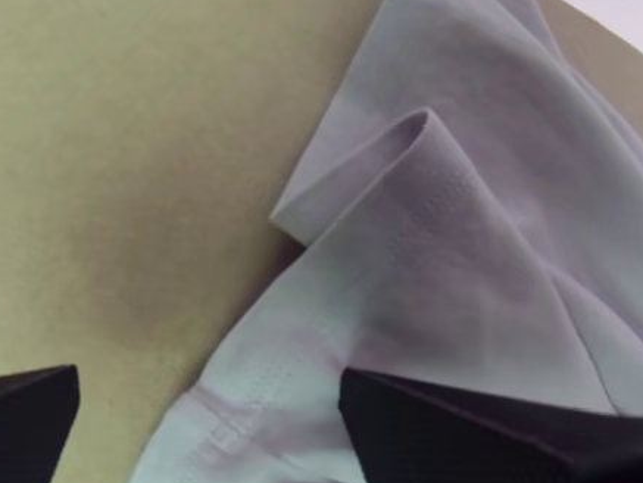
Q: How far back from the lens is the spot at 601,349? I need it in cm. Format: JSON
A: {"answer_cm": 15.0}
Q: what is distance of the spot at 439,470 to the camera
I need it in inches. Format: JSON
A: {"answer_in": 3.0}
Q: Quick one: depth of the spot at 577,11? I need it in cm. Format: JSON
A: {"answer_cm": 22.2}
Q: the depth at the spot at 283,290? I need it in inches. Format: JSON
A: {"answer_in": 5.0}
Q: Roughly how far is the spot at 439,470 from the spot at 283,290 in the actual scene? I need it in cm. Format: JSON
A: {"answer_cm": 6.3}
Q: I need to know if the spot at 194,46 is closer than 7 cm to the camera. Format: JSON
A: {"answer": false}
